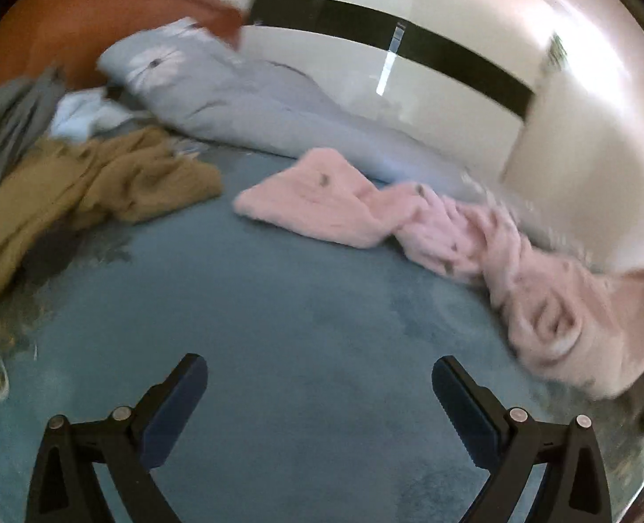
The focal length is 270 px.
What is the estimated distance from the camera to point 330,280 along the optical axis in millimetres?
259

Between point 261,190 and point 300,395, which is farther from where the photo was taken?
point 261,190

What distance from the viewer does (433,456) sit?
5.29 inches

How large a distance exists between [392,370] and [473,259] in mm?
194

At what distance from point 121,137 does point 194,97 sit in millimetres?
358

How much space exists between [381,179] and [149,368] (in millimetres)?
545

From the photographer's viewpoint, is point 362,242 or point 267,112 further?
point 267,112

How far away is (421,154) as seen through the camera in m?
0.767

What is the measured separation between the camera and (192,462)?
0.326 ft

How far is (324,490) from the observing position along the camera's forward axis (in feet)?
0.353

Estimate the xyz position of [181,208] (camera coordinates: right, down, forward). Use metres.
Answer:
(-0.166, -0.065, 0.288)

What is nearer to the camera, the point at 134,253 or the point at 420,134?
the point at 134,253

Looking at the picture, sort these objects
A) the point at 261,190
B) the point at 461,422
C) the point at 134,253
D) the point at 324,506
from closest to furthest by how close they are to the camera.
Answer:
1. the point at 461,422
2. the point at 324,506
3. the point at 134,253
4. the point at 261,190

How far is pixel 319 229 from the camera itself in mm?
303

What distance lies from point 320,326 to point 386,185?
0.437 meters

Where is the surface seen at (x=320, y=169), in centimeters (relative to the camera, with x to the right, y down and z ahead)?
(-0.2, -12.0, 34.1)

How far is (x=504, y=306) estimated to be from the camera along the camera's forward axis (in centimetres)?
25.7

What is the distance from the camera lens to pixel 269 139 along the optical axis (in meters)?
0.532

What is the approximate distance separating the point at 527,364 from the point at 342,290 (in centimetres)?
21.7

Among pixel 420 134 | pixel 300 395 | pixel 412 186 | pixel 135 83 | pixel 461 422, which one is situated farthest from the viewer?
pixel 420 134

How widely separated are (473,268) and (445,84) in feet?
5.752

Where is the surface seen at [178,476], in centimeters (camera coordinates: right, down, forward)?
(-7.2, 10.8, 9.0)

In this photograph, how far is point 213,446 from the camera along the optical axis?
11.3 centimetres
